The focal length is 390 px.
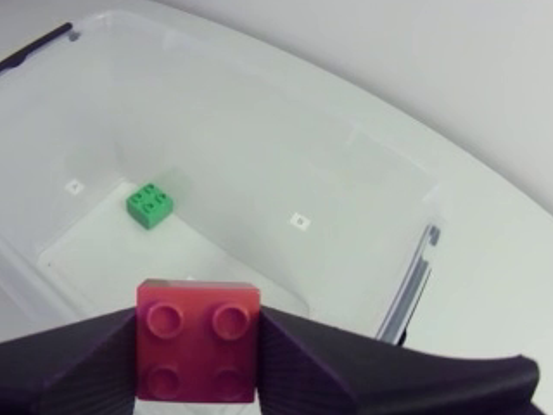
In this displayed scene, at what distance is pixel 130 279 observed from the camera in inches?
12.69

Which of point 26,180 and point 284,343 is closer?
point 284,343

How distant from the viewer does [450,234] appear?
0.427 m

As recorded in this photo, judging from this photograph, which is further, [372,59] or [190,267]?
[372,59]

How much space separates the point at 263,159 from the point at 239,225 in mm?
78

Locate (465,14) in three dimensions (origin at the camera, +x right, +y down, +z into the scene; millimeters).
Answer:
(247, -235, 410)

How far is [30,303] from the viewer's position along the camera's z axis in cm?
13.4

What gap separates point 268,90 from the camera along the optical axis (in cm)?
23.5

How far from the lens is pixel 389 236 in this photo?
0.799 feet

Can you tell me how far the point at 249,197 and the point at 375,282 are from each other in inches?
4.56

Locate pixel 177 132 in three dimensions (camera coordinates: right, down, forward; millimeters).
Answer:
(-77, -59, 297)

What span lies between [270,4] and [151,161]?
35.2 cm

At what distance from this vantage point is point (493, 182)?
50.1 centimetres

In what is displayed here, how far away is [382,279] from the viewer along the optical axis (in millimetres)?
228

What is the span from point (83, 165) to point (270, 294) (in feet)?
0.668

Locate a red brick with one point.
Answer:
(203, 336)

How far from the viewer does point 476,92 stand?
0.474 metres

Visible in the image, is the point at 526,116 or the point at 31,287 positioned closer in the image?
the point at 31,287
